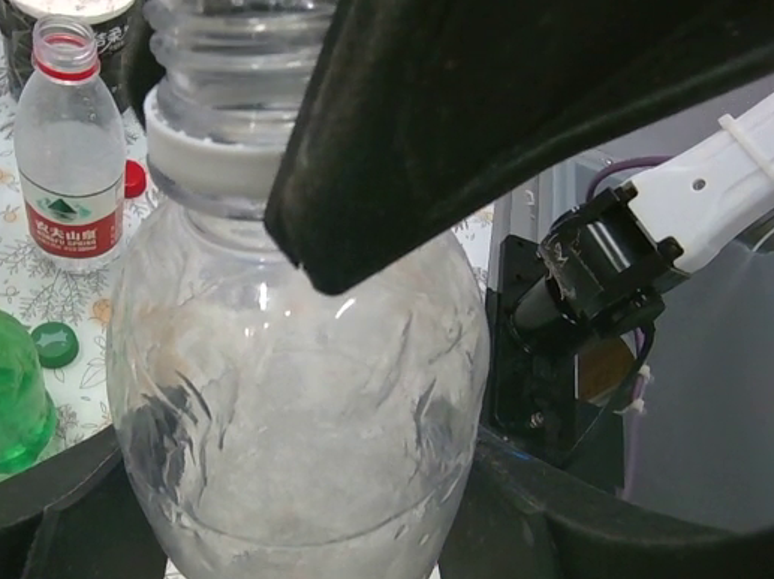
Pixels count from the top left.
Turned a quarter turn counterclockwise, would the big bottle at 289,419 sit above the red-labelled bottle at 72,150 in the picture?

yes

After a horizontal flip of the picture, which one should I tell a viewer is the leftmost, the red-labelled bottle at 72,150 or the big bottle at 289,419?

the big bottle

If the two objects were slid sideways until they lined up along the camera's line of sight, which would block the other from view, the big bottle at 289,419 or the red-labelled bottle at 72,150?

the big bottle

